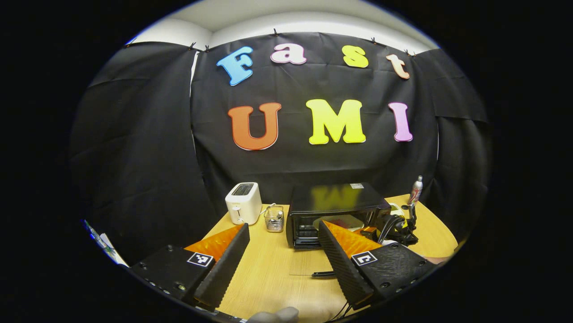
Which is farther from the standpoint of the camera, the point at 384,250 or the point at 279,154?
the point at 279,154

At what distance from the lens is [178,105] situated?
0.554 metres

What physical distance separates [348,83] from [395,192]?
0.830 meters

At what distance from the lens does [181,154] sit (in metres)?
0.608

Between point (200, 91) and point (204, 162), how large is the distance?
50.0 centimetres

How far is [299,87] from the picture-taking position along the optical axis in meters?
0.669

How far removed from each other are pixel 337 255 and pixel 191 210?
82.9cm

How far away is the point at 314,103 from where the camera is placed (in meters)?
0.685

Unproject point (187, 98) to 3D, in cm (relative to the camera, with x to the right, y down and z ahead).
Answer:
(-57.0, -44.0, 60.2)

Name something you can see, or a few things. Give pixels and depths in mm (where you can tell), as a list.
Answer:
- bottle (416, 190)
- black electric oven (335, 207): 361 mm
- small wire basket (274, 218)
- white toaster (244, 202): 509 mm

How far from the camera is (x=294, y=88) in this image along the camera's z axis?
0.674 metres

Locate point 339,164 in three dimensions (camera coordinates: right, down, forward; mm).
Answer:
(288, 0, 729)

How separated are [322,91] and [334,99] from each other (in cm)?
8.2

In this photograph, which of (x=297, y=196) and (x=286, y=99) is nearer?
(x=297, y=196)

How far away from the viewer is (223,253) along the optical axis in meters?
0.079

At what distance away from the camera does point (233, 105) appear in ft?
2.338

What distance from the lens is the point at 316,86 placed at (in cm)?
66.1

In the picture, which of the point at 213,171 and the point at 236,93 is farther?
the point at 213,171
